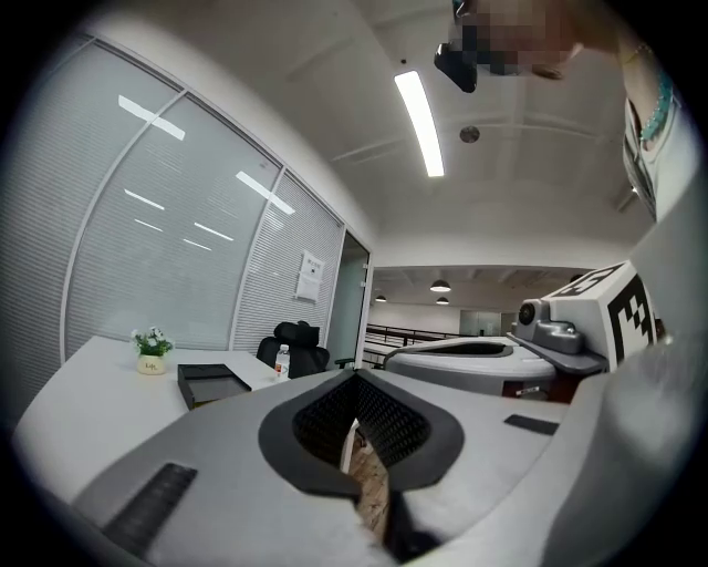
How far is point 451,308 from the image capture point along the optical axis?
5.30 m

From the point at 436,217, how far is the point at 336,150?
6.823ft

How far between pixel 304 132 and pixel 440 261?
268.9cm

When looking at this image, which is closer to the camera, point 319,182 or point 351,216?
point 319,182

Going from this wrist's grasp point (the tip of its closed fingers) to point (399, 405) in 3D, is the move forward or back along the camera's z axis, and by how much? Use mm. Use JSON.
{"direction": "back", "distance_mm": 43}

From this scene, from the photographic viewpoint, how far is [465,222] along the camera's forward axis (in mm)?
2535

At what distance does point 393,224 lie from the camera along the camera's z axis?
3.22 m

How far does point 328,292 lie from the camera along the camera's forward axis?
204.6 centimetres

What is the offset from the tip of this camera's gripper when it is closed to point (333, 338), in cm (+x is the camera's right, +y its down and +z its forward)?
(-37.9, 87.7, 268.1)

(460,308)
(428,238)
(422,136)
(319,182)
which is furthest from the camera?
(460,308)

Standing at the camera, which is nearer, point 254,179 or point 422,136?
point 254,179

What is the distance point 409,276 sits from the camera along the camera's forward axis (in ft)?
16.87

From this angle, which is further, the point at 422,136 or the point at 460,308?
the point at 460,308

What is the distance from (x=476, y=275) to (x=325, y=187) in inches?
207.37

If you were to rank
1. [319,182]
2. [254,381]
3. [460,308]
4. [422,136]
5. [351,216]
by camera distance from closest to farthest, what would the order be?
[254,381]
[422,136]
[319,182]
[351,216]
[460,308]

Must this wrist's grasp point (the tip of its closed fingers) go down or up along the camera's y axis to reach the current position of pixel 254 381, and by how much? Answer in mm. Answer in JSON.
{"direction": "down", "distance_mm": 419}

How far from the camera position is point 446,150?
6.341 feet

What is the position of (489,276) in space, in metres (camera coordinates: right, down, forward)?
(4.483, -0.276, 4.685)

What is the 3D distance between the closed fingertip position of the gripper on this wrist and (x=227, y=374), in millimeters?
720

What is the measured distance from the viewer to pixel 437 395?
0.217 ft

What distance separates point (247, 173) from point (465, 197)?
3.37m

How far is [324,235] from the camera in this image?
6.484 feet

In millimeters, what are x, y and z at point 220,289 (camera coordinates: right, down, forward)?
(-954, 36, 999)

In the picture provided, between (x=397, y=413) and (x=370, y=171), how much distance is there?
327.9 centimetres

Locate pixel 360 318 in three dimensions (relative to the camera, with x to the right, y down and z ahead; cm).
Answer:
(8.9, 60.0, 291.0)

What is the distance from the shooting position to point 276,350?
1.11m

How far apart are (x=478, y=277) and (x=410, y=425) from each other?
6.29 meters
